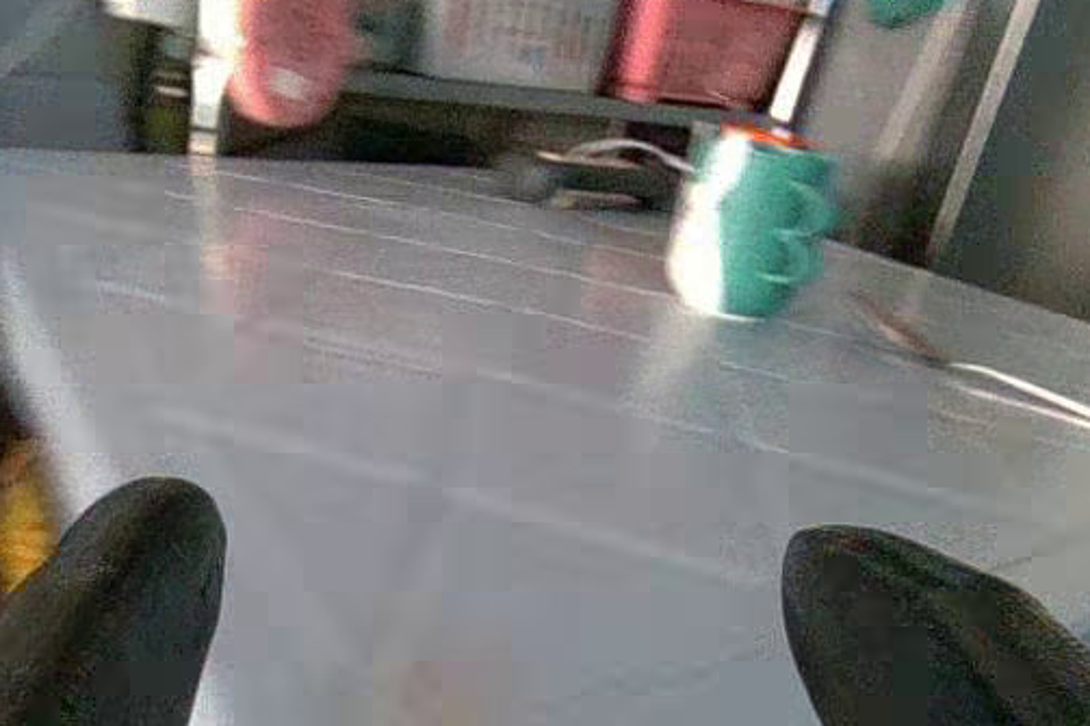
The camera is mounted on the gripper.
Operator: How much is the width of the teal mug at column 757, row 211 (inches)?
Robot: Just about 3.3 in.
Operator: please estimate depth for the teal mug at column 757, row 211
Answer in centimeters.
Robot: 47.0 cm, roughly.
